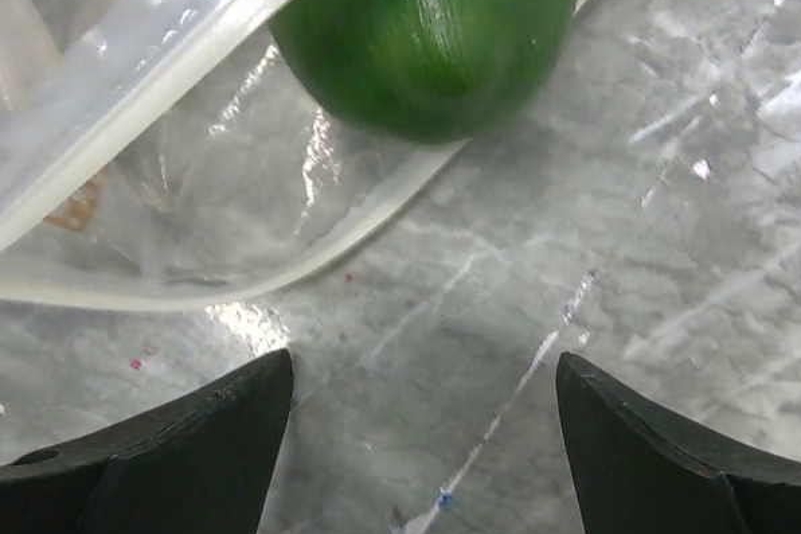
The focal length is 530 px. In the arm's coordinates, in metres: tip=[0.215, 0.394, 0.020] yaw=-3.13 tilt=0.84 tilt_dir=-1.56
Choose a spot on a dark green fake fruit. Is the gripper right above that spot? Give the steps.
Dark green fake fruit: at (417, 61)
Where the gripper would land: (422, 362)
Error right in the picture ≈ 0.001 m
Error up in the picture ≈ 0.064 m
Picture right, in the arm's axes = (cos(yaw), sin(yaw)) = (cos(-3.13), sin(-3.13)) = (-1.000, -0.012)
Picture up, in the arm's axes = (-sin(yaw), cos(yaw)) = (0.012, -1.000)
Move = error right × picture right + error up × picture up = 0.001 × (-1.000, -0.012) + 0.064 × (0.012, -1.000) = (0.000, -0.064) m
New position = tip + move = (0.215, 0.394) + (0.000, -0.064) = (0.215, 0.330) m
Length of the move = √(0.000² + (-0.064)²) = 0.064 m
Lined up (within 0.02 m)? 0.064 ≥ 0.02, so no
